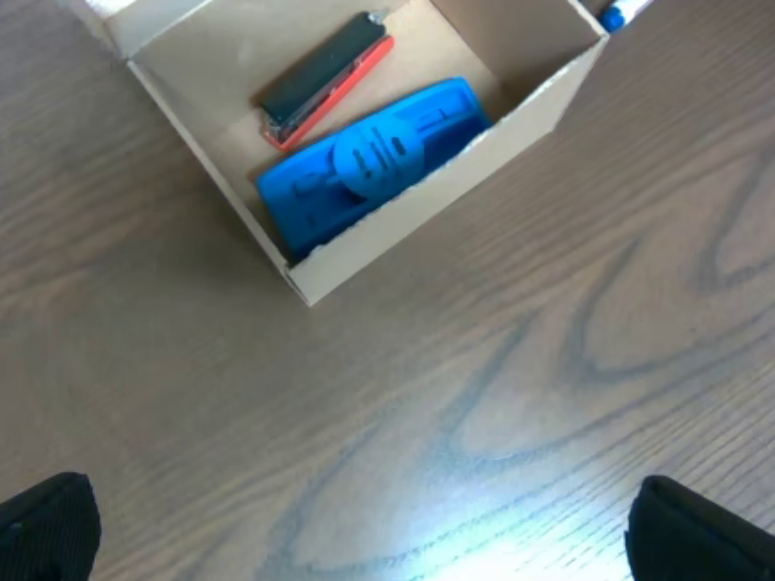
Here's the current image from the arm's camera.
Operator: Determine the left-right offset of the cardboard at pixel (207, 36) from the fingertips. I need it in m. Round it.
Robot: left 0.08
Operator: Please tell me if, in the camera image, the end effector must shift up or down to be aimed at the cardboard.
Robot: up
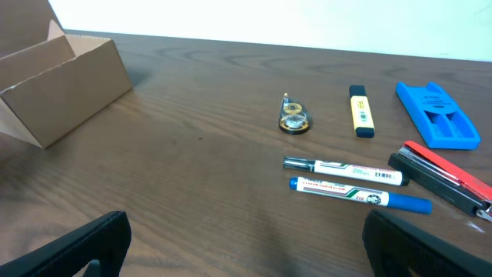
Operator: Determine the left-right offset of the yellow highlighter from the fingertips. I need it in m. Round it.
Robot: right 0.17
